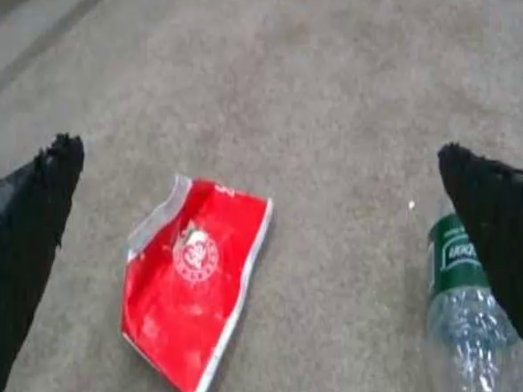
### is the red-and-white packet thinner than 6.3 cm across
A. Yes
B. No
B

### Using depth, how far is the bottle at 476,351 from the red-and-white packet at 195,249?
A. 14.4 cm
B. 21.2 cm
B

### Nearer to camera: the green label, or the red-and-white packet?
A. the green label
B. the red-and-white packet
A

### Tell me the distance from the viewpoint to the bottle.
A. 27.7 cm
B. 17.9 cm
A

